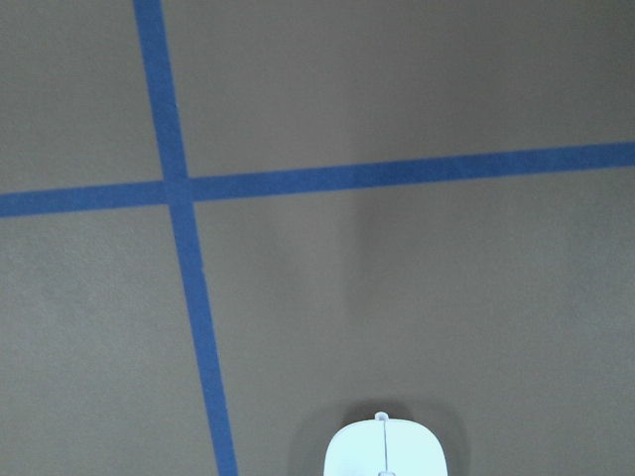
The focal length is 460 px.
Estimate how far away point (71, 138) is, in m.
0.18
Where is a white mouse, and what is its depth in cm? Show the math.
Pixel: (382, 446)
Opposite edges: (329, 444), (440, 444)
Span in the image = 440 − 329 = 111 px
Physical span ≈ 5.0 cm
Depth = focal length × physical span / span in the image = 460 × 5.0 / 111 = 20.7 cm
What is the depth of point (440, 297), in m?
0.20
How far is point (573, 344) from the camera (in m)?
0.21
